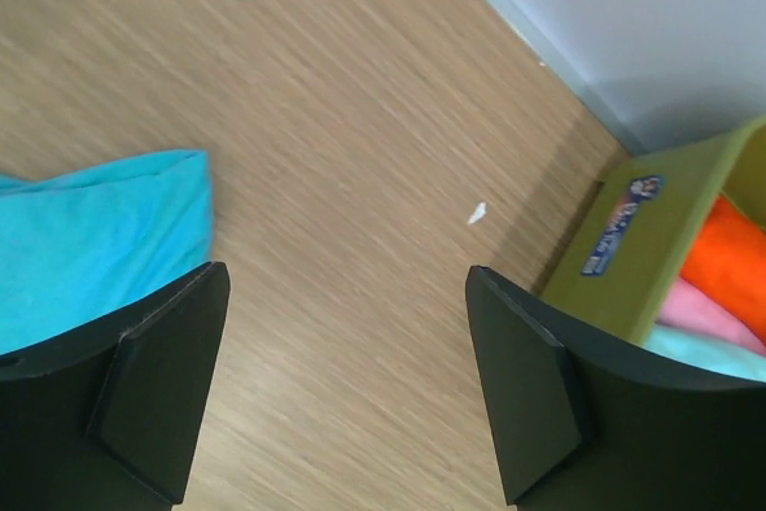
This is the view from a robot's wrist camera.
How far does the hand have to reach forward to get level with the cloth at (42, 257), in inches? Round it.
5 in

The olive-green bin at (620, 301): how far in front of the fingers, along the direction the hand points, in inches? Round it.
5 in

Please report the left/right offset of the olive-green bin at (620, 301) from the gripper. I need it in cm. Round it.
Right: 22 cm

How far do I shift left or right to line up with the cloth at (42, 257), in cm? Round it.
Left: 23 cm

